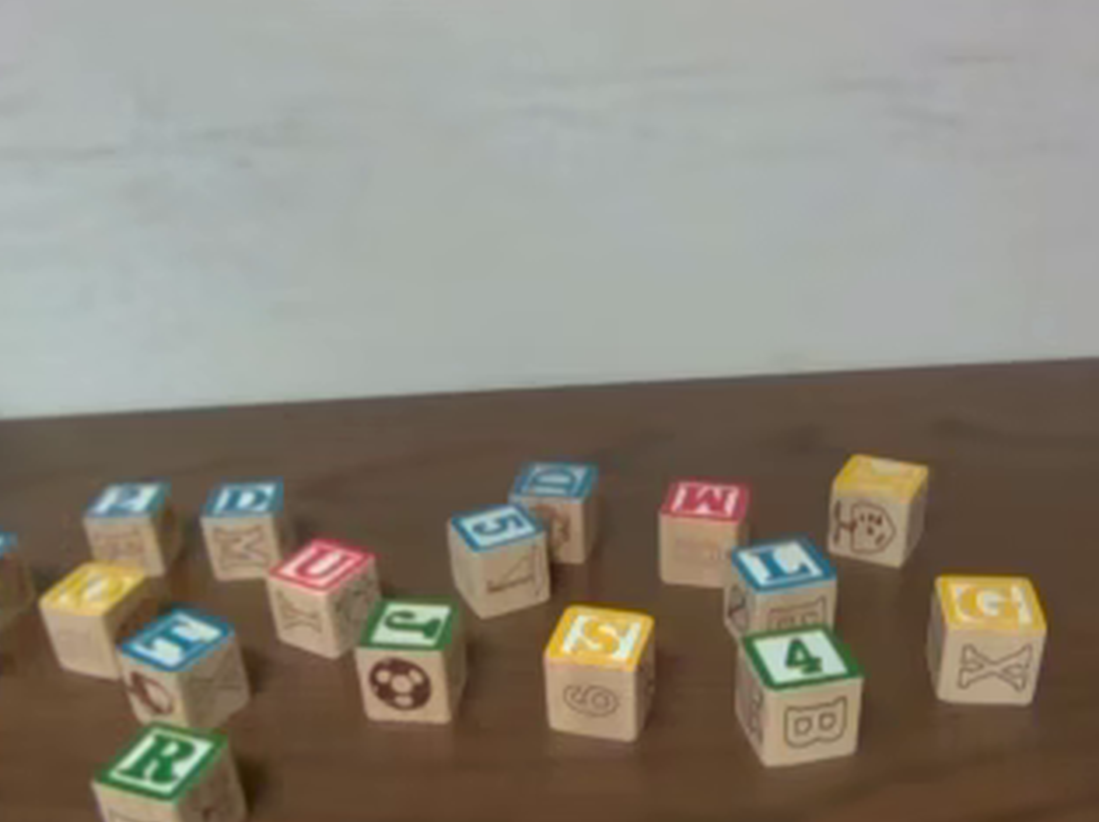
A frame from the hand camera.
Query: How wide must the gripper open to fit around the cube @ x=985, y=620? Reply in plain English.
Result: A gripper closing on the cube @ x=985, y=620 needs an opening of about 3.4cm.
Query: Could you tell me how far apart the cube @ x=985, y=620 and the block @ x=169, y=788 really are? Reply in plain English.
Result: Taking depth into account, the cube @ x=985, y=620 and the block @ x=169, y=788 are 25.2cm apart.
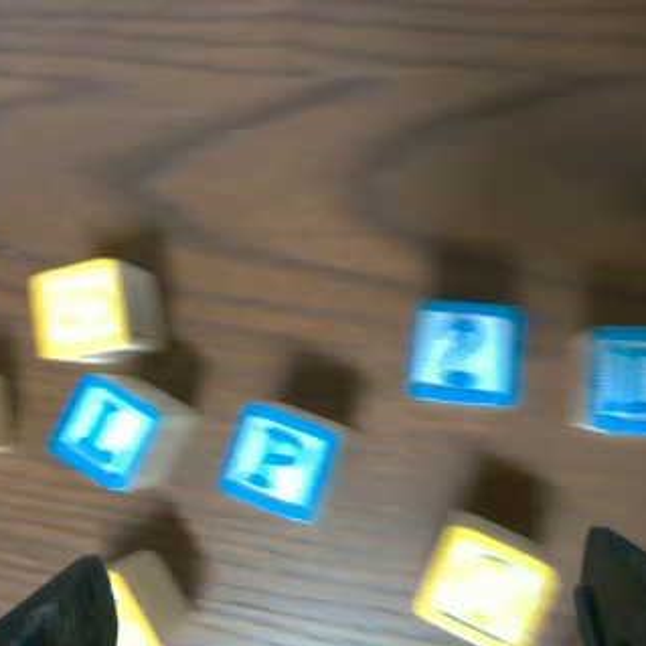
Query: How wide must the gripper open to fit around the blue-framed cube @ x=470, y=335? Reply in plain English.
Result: A gripper closing on the blue-framed cube @ x=470, y=335 needs an opening of about 3.3cm.
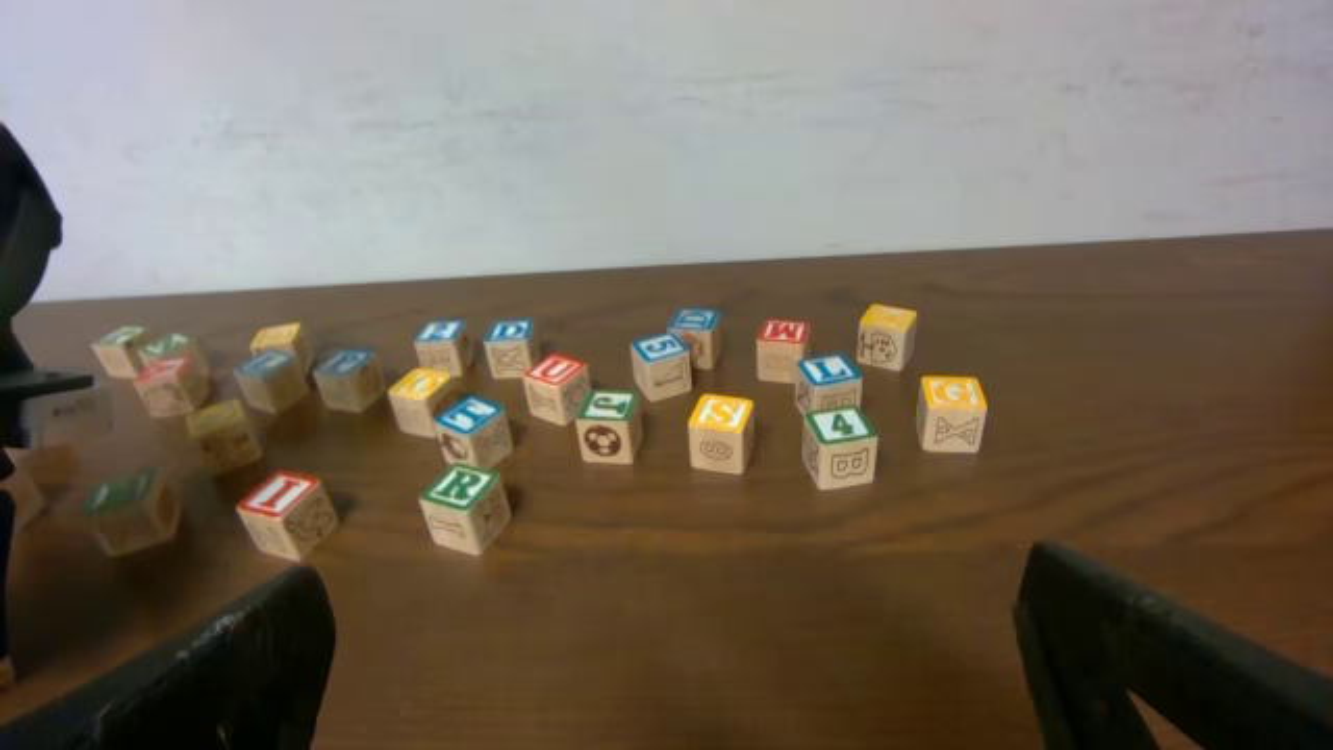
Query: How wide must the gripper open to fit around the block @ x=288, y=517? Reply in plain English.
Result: A gripper closing on the block @ x=288, y=517 needs an opening of about 4.3cm.
